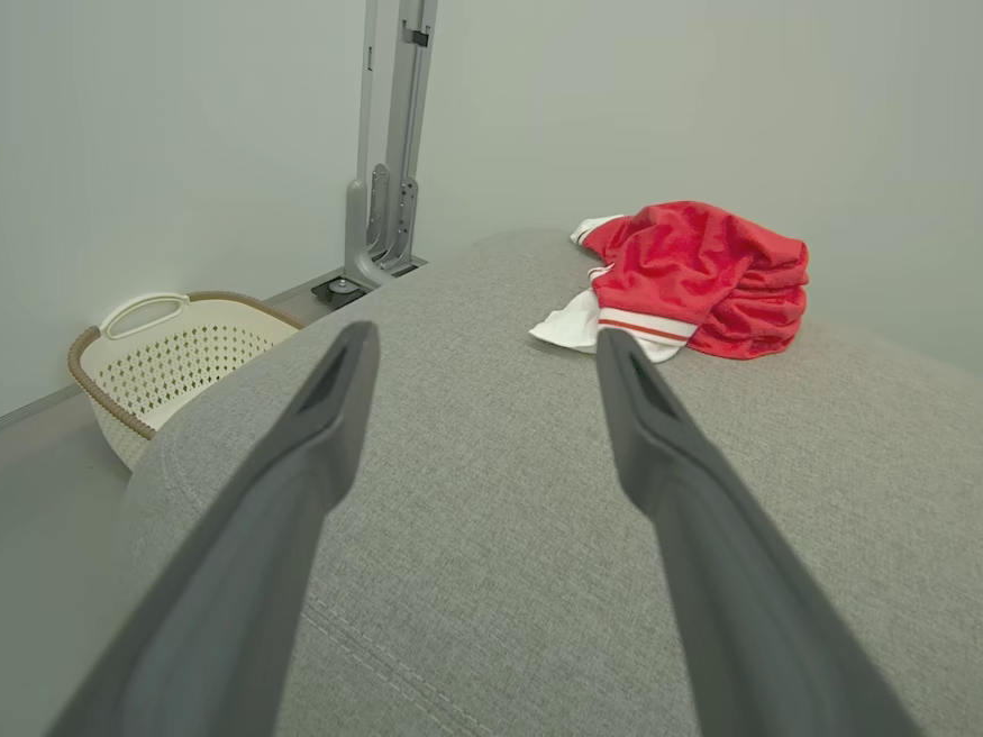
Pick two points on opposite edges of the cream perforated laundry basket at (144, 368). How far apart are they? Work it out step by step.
Physical span ≈ 22.7 cm
Edge pixels: (94, 410), (236, 293)
Span in pixels = √((236 − 94)² + (410 − 293)²) = 184 px
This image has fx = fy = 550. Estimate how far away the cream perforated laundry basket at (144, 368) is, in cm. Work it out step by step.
Depth = focal length × physical span / span in pixels = 550 × 22.7 / 184 = 67.9 cm
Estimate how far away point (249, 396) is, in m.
0.31
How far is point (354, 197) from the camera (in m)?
0.92
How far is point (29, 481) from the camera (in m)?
0.57
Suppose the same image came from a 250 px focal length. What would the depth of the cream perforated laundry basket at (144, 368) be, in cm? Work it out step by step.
Depth = focal length × physical span / span in pixels = 250 × 22.7 / 184 = 30.8 cm
